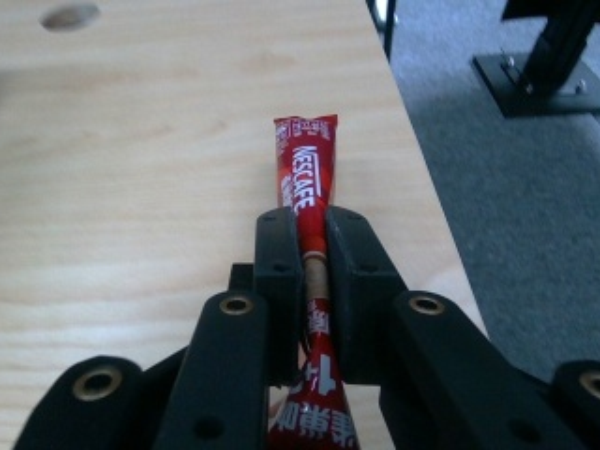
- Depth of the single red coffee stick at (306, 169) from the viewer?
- Along the camera's viewing axis, the single red coffee stick at (306, 169) is 146 millimetres out.
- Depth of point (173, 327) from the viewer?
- Along the camera's viewing axis, point (173, 327) is 163 millimetres out.
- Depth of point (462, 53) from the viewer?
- Along the camera's viewing axis, point (462, 53) is 1421 millimetres out.
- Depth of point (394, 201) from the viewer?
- Along the camera's viewing axis, point (394, 201) is 202 millimetres out.
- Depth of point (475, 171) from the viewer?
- Along the camera's viewing axis, point (475, 171) is 1086 millimetres out.
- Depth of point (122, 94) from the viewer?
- Along the camera's viewing axis, point (122, 94) is 264 millimetres out.
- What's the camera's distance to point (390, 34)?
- From where the picture was taken, point (390, 34) is about 1230 millimetres away.
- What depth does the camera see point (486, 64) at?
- The camera is separated from point (486, 64) by 1322 millimetres.
